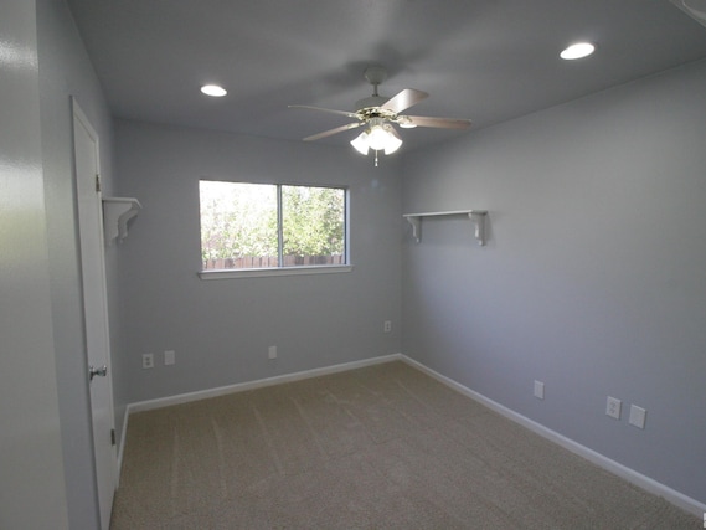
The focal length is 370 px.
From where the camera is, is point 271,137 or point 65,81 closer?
point 65,81

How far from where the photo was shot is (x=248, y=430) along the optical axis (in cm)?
290

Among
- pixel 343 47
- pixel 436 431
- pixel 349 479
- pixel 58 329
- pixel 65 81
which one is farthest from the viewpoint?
pixel 436 431

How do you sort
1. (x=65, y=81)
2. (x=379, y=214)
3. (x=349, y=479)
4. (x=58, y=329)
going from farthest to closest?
1. (x=379, y=214)
2. (x=349, y=479)
3. (x=65, y=81)
4. (x=58, y=329)

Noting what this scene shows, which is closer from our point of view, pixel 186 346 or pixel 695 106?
pixel 695 106

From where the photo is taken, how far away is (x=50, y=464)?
66 centimetres

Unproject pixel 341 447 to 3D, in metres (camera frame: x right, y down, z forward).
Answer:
(-0.08, 1.30, 2.64)

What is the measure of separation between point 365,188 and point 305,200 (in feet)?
2.23

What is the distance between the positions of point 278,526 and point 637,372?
225 centimetres

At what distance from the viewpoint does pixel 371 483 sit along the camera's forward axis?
2.26 metres

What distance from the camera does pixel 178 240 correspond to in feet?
10.8

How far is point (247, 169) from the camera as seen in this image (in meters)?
3.49

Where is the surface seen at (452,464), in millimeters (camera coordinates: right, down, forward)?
(659, 1321, 2415)

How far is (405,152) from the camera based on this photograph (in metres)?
4.07

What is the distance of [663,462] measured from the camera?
208cm

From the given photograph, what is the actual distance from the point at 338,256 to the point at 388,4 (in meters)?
2.78

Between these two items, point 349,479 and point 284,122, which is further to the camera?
point 284,122

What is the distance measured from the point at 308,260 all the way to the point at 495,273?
187cm

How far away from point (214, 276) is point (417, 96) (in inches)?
97.6

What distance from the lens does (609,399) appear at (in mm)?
2324

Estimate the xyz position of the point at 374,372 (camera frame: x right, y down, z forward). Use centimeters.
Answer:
(24, 117, 401)

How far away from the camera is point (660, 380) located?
6.80ft

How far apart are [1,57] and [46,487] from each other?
660 millimetres
